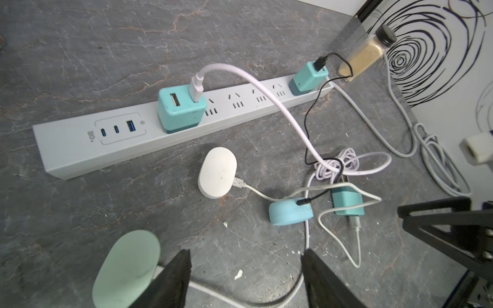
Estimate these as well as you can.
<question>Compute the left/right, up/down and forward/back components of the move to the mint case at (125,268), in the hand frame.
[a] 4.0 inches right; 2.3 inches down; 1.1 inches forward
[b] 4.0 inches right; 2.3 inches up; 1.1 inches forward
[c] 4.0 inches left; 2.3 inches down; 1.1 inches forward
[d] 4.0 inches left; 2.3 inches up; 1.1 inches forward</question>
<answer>c</answer>
